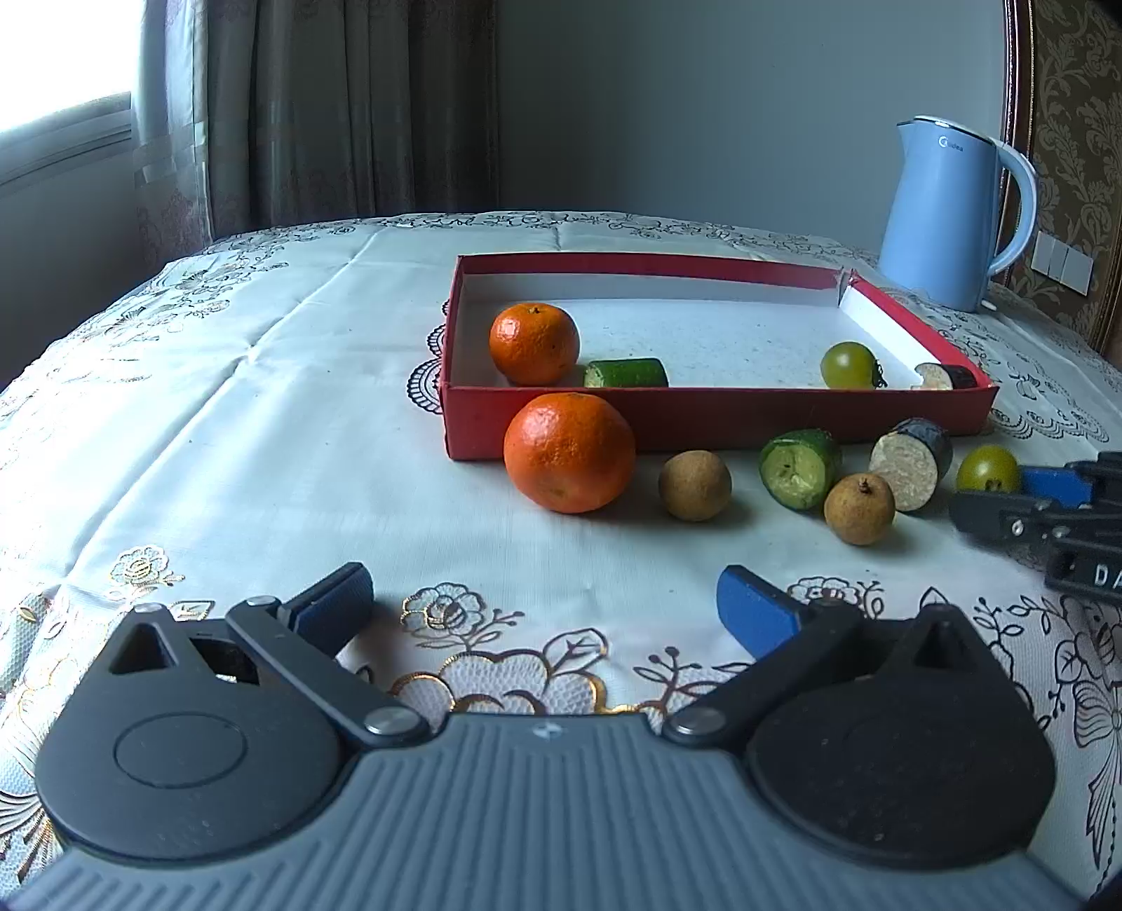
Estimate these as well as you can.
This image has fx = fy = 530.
Q1. Which is the far one, the shallow red box or the tangerine at [566, 447]? Tell me briefly.
A1. The shallow red box sits farther back.

Q2. Which is the far one, the light blue kettle or the green tomato at [850, 365]? Tell me briefly.
A2. The light blue kettle sits farther back.

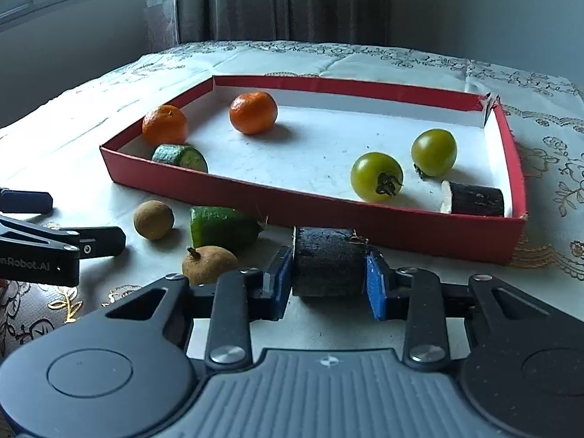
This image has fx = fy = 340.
Q3. Which is the far one, the green fruit at [435, 148] or the small brown fruit at [153, 218]? Tell me briefly.
A3. The green fruit sits farther back.

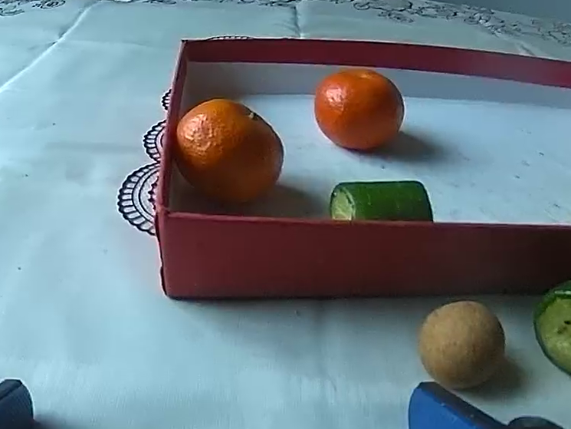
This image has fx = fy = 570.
Q4. Which is the far one, the red box or the orange at [231, 156]? Tell me briefly.
A4. The red box sits farther back.

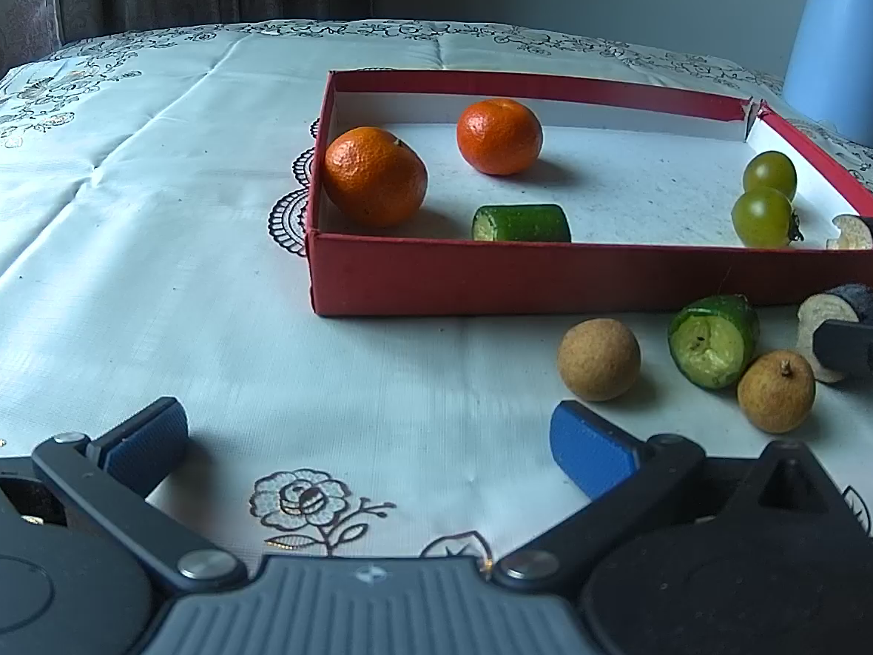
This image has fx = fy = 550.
Q5. Which is the far one, the orange at [375, 178] or the red box? Tell me briefly.
A5. The red box sits farther back.

